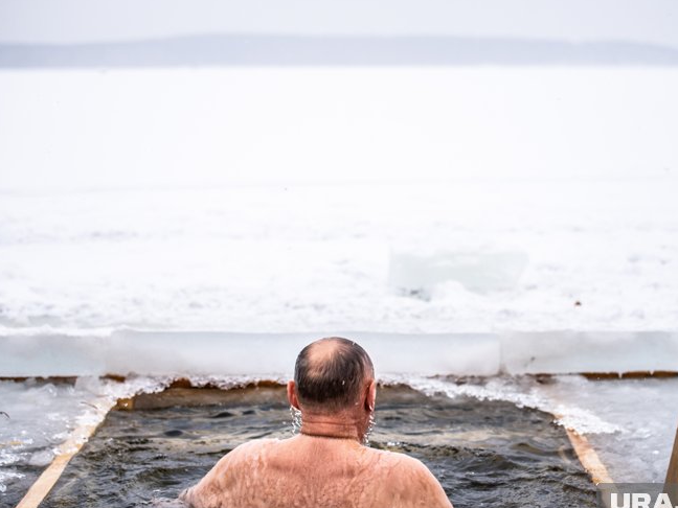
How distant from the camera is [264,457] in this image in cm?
231

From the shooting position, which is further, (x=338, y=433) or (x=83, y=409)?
(x=83, y=409)

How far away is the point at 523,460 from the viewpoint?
11.9 feet

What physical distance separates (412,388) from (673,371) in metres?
1.46

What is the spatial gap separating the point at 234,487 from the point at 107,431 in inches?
70.2

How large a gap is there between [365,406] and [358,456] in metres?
0.13

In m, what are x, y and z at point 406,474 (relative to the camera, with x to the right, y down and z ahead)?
(0.17, 0.57, 2.26)

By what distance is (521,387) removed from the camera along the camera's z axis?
15.4 ft

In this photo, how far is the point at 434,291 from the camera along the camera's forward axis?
8.17 meters

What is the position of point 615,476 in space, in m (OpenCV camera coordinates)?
(1.09, 0.88, 3.47)

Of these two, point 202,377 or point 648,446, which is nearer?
point 648,446

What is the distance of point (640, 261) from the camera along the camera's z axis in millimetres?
12380

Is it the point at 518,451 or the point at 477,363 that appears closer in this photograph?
the point at 518,451

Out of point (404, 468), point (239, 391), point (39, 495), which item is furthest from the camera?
point (239, 391)

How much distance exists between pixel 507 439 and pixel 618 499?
2.56 feet

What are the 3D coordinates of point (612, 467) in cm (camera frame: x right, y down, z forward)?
(111, 87, 357)

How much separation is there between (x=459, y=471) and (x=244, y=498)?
1.37 metres

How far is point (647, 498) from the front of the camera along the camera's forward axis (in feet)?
10.5

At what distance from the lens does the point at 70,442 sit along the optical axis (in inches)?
149

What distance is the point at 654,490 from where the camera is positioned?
3290 mm

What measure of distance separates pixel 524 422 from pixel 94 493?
6.54ft

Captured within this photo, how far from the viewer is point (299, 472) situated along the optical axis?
7.40ft

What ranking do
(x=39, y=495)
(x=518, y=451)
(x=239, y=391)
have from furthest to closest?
(x=239, y=391) > (x=518, y=451) > (x=39, y=495)
